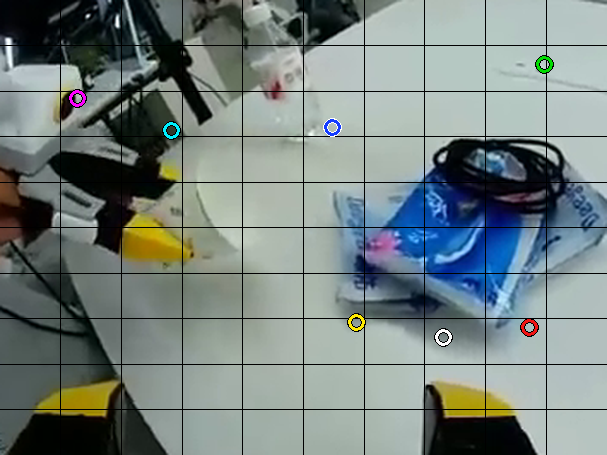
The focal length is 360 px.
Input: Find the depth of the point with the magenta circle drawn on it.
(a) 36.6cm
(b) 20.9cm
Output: b
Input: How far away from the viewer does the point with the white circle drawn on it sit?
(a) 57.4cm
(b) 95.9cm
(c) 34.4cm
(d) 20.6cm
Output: d
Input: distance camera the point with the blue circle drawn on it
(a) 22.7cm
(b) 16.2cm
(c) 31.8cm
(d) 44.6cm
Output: d
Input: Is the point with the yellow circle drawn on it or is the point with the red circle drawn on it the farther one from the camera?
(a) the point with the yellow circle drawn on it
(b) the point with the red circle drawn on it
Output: a
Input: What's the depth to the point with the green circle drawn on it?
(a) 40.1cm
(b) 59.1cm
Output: a
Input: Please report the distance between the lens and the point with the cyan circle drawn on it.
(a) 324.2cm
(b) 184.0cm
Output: b
